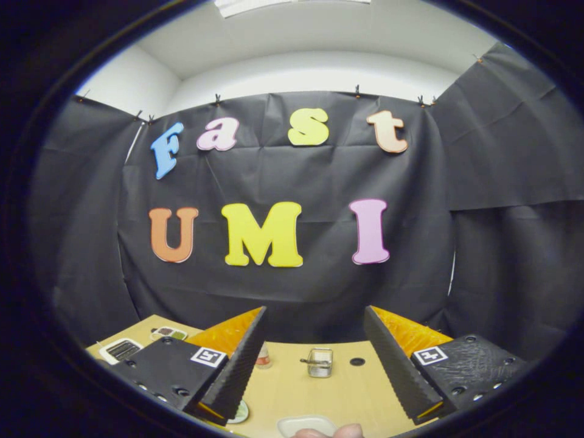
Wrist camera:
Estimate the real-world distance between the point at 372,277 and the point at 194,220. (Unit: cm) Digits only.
87.5
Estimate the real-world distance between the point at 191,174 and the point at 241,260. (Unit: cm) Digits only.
55.6
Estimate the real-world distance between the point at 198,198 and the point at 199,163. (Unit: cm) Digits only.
20.4
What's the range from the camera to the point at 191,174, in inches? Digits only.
35.1
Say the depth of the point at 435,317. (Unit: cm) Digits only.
64.2
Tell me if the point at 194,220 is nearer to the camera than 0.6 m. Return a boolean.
false
